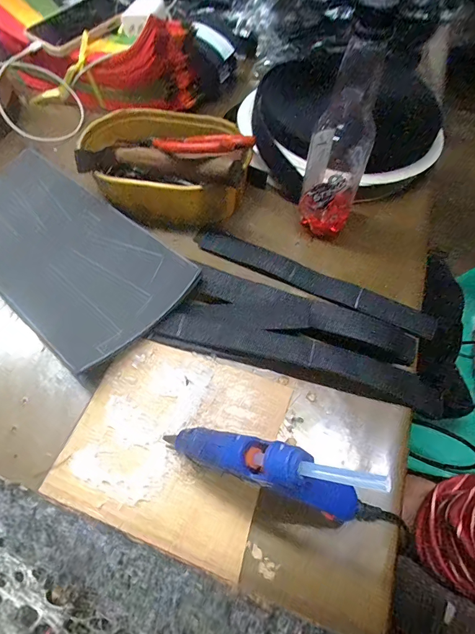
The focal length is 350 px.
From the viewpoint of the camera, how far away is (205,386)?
1.007 ft

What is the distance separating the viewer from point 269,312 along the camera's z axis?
331mm

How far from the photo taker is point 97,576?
23.2 cm

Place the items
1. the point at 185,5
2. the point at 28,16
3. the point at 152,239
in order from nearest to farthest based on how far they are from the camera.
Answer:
the point at 152,239, the point at 28,16, the point at 185,5

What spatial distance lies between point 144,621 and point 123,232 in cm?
32.3

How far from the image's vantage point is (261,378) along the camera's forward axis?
31.6 centimetres

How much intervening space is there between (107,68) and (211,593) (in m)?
0.59

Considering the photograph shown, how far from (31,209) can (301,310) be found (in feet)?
1.07

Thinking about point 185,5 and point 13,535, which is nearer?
point 13,535

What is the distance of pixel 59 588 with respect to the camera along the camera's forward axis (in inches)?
8.98

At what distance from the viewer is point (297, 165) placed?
41.2 cm

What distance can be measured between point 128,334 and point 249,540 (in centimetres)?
18.8

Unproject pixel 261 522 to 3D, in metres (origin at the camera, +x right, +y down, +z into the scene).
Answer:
(0.018, 0.151, 0.259)

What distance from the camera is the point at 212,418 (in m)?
0.29

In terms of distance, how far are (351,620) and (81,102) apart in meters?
0.65

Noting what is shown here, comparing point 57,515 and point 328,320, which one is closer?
point 57,515

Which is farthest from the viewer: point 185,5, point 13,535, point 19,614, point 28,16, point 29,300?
point 185,5

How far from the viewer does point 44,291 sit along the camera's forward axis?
33.3 cm

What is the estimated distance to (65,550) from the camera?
239 mm

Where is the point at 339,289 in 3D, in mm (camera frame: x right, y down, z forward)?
(104, -28, 360)

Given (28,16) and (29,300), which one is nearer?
(29,300)

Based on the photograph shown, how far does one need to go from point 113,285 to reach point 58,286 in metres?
0.05

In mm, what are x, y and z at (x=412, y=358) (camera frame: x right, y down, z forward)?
(159, 38, 323)
